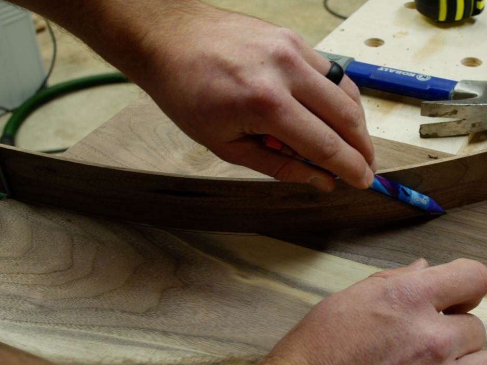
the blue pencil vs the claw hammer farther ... the claw hammer
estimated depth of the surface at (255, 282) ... 60.9 cm
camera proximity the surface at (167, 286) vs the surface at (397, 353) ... the surface at (397, 353)
